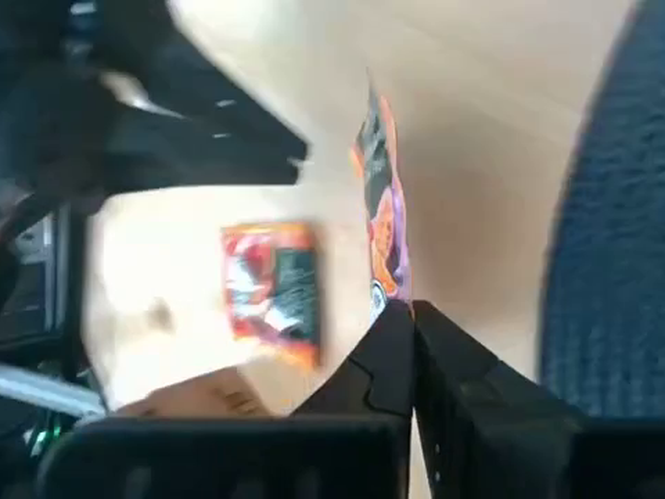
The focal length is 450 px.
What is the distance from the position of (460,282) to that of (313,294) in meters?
0.076

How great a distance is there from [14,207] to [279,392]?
0.143 meters

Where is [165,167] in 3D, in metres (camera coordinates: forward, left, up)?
(0.149, 0.054, 0.027)

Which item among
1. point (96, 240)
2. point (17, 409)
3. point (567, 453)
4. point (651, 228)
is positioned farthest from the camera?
point (17, 409)

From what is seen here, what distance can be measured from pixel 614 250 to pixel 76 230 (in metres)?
0.517

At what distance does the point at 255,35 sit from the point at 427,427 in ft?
0.623

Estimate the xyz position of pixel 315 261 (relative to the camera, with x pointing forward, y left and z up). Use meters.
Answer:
(0.195, 0.007, -0.005)

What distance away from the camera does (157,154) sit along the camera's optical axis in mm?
138

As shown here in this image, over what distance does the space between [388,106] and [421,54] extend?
2.0cm

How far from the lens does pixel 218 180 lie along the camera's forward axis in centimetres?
15.3

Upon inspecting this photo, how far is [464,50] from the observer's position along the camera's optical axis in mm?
128

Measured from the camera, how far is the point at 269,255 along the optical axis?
0.217 meters

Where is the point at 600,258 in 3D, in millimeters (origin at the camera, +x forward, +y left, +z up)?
(104, -65, -2)

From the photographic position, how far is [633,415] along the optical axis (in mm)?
102

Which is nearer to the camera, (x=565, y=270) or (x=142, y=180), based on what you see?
(x=565, y=270)

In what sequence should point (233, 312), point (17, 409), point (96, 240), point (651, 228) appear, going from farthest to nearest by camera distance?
1. point (17, 409)
2. point (96, 240)
3. point (233, 312)
4. point (651, 228)

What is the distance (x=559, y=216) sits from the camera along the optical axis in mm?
112

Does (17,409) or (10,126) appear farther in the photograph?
(17,409)

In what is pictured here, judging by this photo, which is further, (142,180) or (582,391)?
(142,180)

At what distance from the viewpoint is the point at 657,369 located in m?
0.097

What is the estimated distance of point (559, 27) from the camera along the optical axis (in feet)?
0.350

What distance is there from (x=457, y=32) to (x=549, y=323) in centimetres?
8.7

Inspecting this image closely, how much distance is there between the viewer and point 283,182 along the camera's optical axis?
15.2 centimetres
